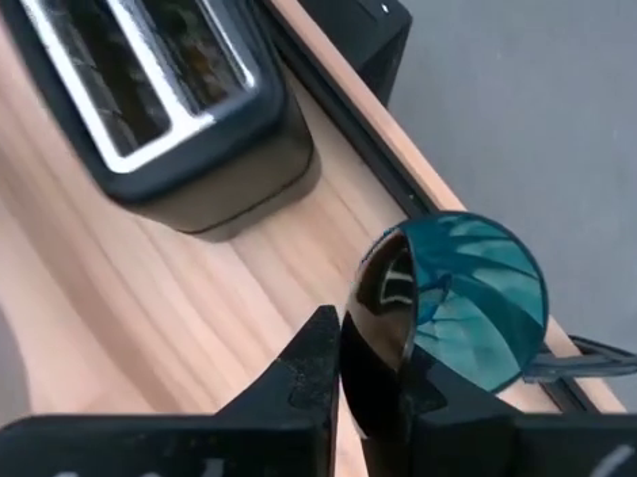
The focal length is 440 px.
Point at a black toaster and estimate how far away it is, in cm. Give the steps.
Position in the image: (155, 69)
Edges: (69, 140), (269, 40)
Apparent size = √((269 - 69)² + (140 - 40)²) = 224 px
Physical size ≈ 11.6 cm
Depth = focal length · physical size / apparent size = 440 · 11.6 / 224 = 22.8 cm
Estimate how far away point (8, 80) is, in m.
0.405
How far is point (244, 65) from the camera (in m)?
0.227
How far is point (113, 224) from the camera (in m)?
0.390
